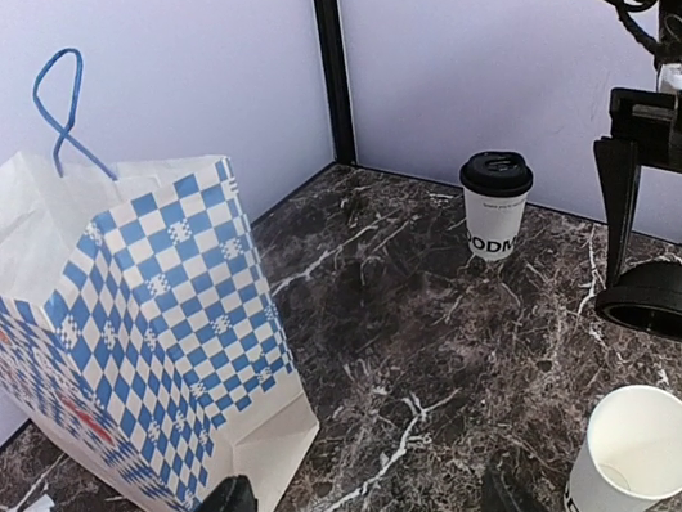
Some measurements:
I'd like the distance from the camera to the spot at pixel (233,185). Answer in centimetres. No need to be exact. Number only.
23
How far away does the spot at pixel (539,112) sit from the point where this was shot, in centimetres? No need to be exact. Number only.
61
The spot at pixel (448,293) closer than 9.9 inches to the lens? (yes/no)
no
